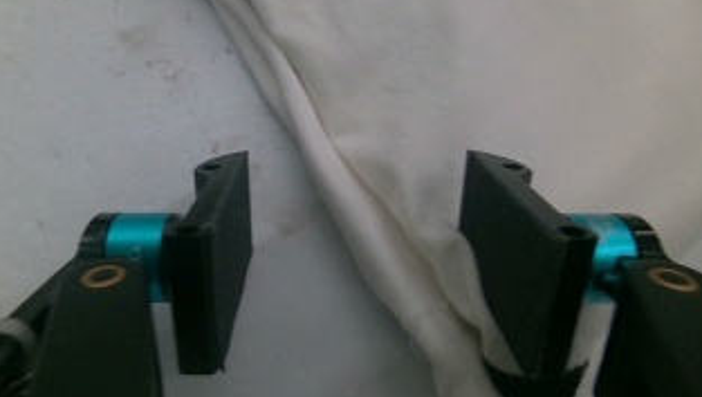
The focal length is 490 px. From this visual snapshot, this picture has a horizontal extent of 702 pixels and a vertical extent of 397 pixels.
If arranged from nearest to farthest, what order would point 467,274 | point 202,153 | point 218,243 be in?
point 218,243 → point 467,274 → point 202,153

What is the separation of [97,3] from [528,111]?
121 millimetres

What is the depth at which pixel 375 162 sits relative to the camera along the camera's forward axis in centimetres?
10.2

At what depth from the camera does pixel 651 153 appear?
0.402 ft

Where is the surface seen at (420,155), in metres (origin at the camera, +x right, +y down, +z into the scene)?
(0.015, -0.009, 0.107)

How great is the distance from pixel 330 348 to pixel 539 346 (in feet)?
0.138

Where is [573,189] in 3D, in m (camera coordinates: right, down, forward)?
(0.049, -0.002, 0.113)

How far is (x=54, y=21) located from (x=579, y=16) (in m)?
0.151

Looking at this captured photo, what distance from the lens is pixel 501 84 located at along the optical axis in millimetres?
126

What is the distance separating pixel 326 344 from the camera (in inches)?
3.99

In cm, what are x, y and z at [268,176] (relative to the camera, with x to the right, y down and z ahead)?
(-2.0, -0.5, 11.6)

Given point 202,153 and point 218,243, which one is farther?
point 202,153

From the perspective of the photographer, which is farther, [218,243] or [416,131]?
[416,131]

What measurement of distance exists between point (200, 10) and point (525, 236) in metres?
0.110

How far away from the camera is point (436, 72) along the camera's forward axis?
0.122m

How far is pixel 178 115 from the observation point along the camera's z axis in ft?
0.393

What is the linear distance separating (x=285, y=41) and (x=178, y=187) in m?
0.043

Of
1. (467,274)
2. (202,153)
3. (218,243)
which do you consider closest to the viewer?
(218,243)

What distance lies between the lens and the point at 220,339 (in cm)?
7.5

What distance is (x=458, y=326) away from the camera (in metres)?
0.089

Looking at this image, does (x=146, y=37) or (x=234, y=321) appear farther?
(x=146, y=37)

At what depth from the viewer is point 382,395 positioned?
9.9cm

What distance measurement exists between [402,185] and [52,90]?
0.091m
